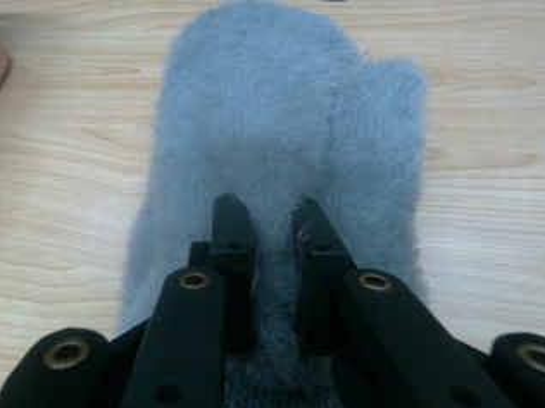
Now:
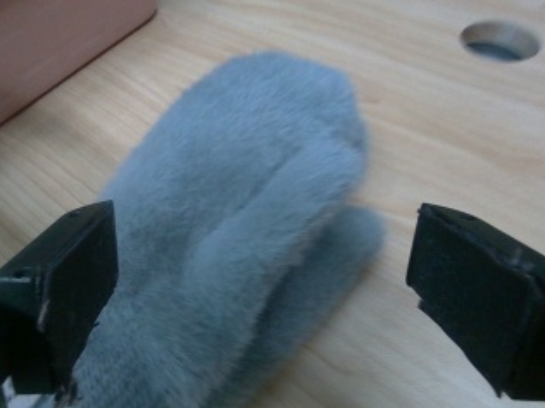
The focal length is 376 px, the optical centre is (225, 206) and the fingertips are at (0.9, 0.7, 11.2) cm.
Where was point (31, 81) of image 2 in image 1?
out of view
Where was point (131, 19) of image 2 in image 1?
out of view
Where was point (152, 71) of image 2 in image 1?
[43, 122]
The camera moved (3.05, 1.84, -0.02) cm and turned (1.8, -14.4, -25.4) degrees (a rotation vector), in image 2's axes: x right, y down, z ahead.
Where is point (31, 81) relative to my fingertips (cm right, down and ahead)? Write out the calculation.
In image 1: out of view, so can't triangulate
Estimated depth: about 26.8 cm
Right of the camera = (x - centre x) * depth / focal length = (31 - 225) * 26.8 / 376 = -13.8 cm
Down from the camera = (y - centre y) * depth / focal length = (81 - 206) * 26.8 / 376 = -8.9 cm
From the fingertips = (right, down, depth) - fingertips = (-13.8, -8.9, 26.8) - (0.9, 0.7, 11.2) = (-14.7, -9.6, 15.6) cm
Between the fingers? no
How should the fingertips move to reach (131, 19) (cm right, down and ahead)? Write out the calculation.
In image 1: out of view, so can't triangulate
Estimated depth: about 30.7 cm
Right of the camera = (x - centre x) * depth / focal length = (131 - 225) * 30.7 / 376 = -7.7 cm
Down from the camera = (y - centre y) * depth / focal length = (19 - 206) * 30.7 / 376 = -15.3 cm
From the fingertips = (right, down, depth) - fingertips = (-7.7, -15.3, 30.7) - (0.9, 0.7, 11.2) = (-8.6, -16.0, 19.5) cm
Between the fingers? no
